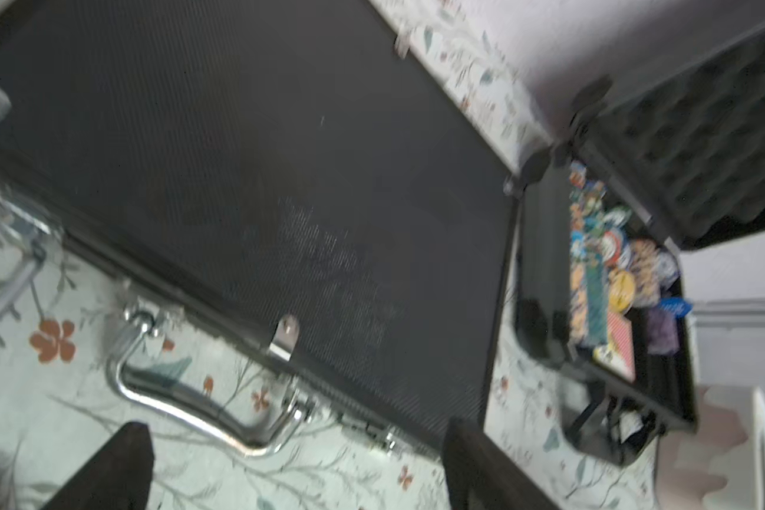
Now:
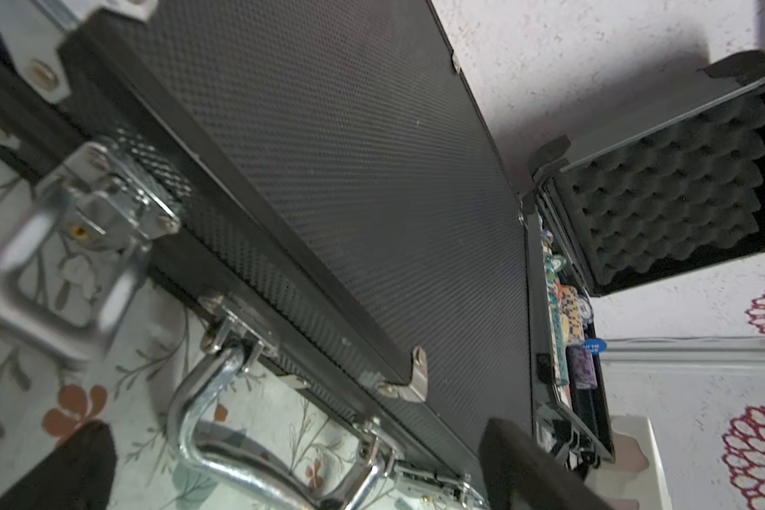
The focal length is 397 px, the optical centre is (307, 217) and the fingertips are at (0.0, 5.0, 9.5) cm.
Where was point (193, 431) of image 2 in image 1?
[119, 374]
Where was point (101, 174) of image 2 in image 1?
[1, 209]
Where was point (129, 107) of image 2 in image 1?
[4, 172]
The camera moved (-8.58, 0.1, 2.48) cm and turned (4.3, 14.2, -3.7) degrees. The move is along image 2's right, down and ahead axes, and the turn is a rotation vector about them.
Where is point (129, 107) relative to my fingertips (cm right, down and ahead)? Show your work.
Match in image 1: (4, 172)
Lens distortion: small
Without the rotation = (4, 172) rotated by (-4.3, -14.2, 3.7) degrees = (-185, 166)
Shift in x = -185 - 129 = -314 px
Pixels from centre = -185 - 307 = -492 px
Depth = (focal length * move right - pixels from centre * move ahead) / shift = (397 * (-8.58) - (-492) * 2.48) / (-314) = (-3406.26 - (-1220.16)) / (-314) = -2186.1 / (-314) = 7.0 cm
Right of the camera = (x - centre x) * depth / focal length = (129 - 307) * 7.0 / 397 = -3.1 cm
Down from the camera = (y - centre y) * depth / focal length = (107 - 217) * 7.0 / 397 = -1.9 cm
Offset = (right, down, depth) - fingertips = (-3.1, -1.9, 7.0) - (0.0, 5.0, 9.5) = (-3.1, -6.9, -2.5) cm
Is that point where the fingertips would close? no
